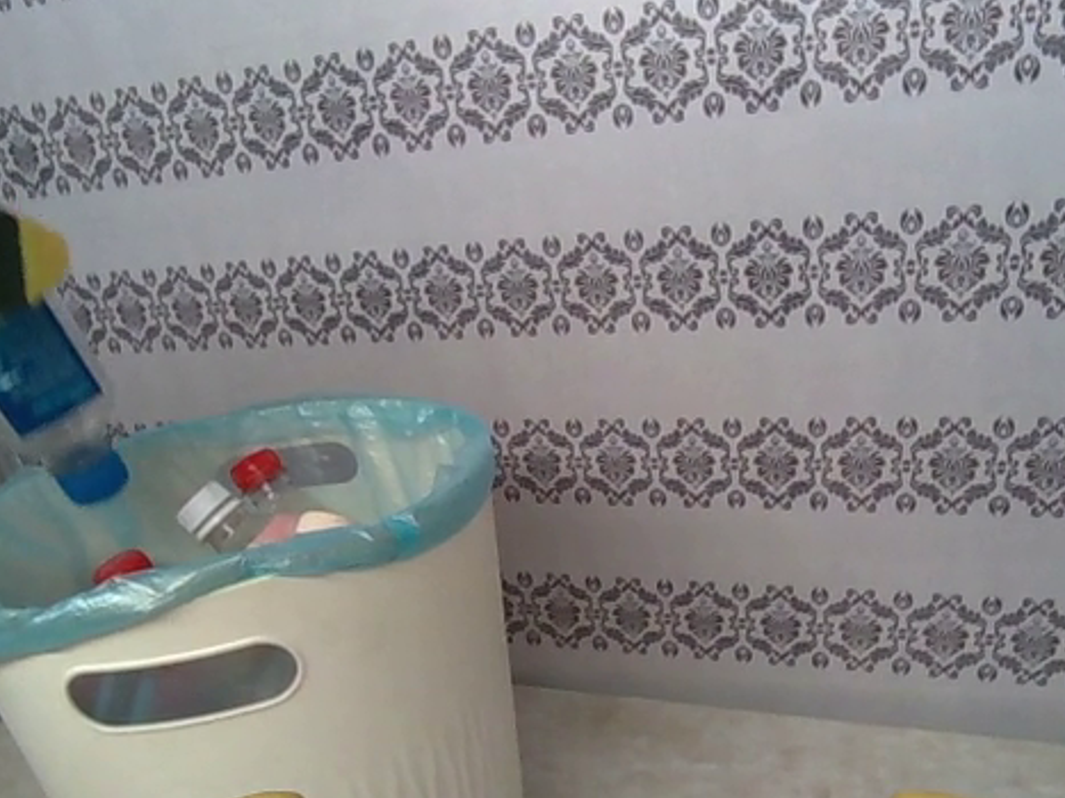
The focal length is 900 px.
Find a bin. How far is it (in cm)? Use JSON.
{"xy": [277, 739], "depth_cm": 37.1}
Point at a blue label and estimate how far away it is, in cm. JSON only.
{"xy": [30, 377], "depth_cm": 38.3}
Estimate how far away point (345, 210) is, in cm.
66.4
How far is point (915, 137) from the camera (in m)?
0.53
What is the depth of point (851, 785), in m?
0.62
